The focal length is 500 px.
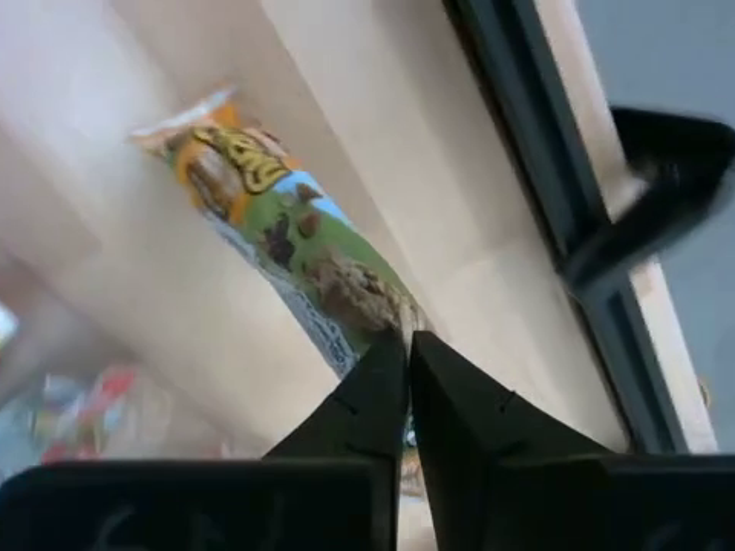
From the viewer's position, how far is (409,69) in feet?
0.549

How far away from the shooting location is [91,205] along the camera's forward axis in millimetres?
163

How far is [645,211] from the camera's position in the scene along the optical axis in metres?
0.171

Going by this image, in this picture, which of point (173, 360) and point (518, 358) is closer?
point (173, 360)

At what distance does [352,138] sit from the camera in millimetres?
172

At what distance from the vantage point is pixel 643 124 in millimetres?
191

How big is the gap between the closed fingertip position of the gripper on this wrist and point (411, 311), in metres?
0.011

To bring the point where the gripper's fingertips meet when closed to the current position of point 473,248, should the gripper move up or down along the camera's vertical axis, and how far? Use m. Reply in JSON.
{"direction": "up", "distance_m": 0.028}

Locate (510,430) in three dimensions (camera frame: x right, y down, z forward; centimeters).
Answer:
(1.8, 2.0, 6.4)

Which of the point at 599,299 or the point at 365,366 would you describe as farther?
the point at 599,299

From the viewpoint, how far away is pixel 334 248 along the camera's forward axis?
0.118 metres

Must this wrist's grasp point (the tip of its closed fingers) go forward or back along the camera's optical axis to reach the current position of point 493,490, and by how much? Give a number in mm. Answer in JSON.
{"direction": "back", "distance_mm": 50}

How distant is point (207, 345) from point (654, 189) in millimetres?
172

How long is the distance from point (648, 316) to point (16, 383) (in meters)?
0.241

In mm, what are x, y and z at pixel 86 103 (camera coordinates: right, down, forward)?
(-86, -53, 152)

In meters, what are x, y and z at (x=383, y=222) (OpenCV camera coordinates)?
(0.006, -0.020, 0.185)

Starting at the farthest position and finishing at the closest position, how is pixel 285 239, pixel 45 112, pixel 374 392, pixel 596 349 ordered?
pixel 596 349, pixel 45 112, pixel 285 239, pixel 374 392

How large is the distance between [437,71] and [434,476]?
0.134m

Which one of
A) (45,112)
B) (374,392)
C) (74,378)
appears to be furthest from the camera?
(74,378)

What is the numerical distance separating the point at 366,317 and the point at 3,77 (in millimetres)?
131

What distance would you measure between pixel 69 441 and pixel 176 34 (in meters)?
0.137

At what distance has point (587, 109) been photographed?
0.578ft

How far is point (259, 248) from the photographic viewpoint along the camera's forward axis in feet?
0.413

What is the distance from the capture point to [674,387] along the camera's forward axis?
9.08 inches

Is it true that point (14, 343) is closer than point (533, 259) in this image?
Yes

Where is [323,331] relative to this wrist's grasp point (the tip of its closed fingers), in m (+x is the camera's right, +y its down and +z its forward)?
(-0.021, -0.005, 0.008)

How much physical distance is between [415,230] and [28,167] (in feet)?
0.426
